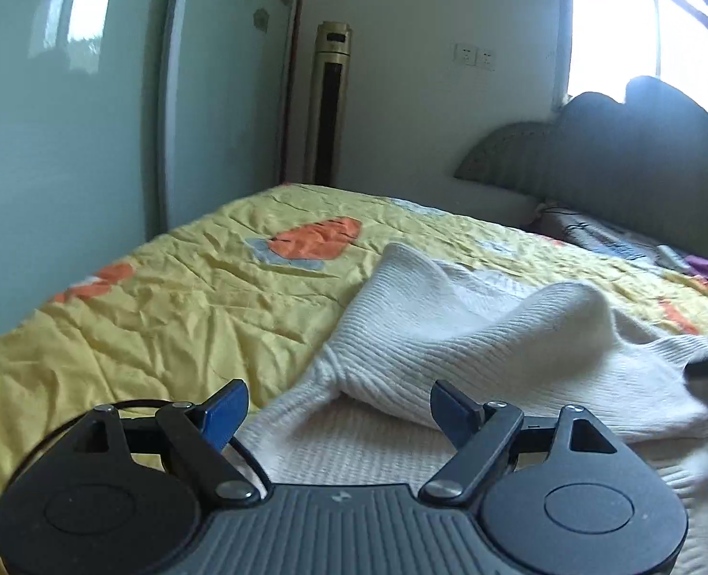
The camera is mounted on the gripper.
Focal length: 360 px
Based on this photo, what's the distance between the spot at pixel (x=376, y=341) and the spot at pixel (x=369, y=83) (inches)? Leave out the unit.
52.8
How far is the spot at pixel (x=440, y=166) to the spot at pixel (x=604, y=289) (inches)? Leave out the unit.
40.7
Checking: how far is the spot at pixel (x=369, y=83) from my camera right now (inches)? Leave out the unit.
49.6
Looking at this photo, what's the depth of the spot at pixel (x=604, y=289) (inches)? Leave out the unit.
17.8
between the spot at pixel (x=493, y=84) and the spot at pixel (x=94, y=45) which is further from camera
spot at pixel (x=493, y=84)
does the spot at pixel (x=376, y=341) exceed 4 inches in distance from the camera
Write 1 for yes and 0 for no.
1
